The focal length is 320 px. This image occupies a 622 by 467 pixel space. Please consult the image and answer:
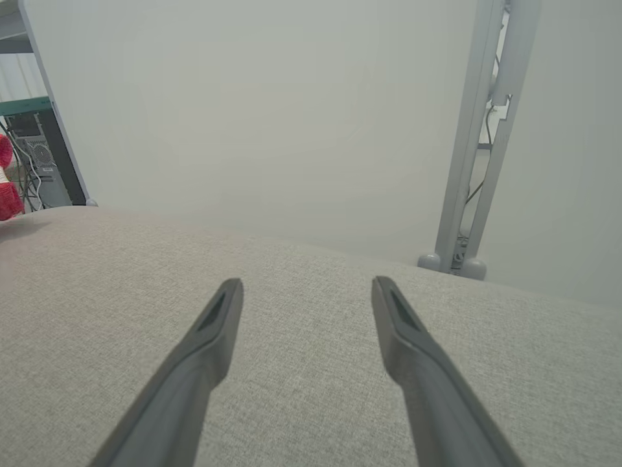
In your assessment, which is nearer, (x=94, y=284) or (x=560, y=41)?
(x=94, y=284)

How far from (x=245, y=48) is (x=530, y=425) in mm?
628

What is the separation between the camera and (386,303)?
9.0 cm

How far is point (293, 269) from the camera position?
298 millimetres

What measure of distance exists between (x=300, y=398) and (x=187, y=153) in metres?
0.67

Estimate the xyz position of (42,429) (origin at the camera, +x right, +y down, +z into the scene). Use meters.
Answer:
(-0.138, 0.100, 0.148)

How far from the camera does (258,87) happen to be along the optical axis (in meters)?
0.59

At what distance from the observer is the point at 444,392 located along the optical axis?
2.56 inches

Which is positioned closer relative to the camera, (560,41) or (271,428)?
(271,428)

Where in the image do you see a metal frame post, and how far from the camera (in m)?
[469, 131], 0.490 m

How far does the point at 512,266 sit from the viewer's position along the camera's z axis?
0.54m

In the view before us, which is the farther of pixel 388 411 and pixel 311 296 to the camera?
pixel 311 296

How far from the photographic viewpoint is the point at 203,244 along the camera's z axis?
354 millimetres

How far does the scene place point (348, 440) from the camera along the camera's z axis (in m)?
0.14

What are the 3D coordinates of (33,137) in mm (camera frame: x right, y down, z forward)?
(-1081, -374, 1225)

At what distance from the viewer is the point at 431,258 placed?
22.97 inches

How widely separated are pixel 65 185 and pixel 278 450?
5.314 feet

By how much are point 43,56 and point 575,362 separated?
1116 mm
